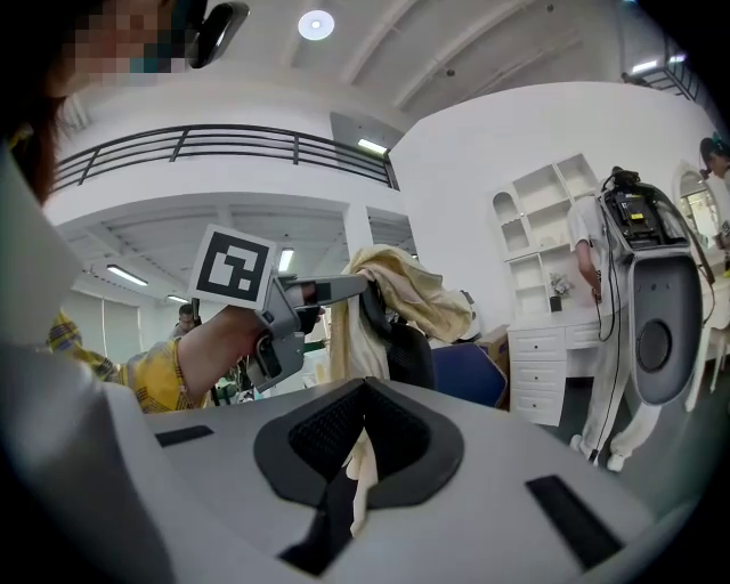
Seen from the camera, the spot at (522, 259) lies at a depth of 119 centimetres.
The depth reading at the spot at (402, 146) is 235 centimetres.
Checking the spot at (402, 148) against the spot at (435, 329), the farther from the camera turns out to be the spot at (402, 148).
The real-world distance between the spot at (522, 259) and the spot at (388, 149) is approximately 310 centimetres.
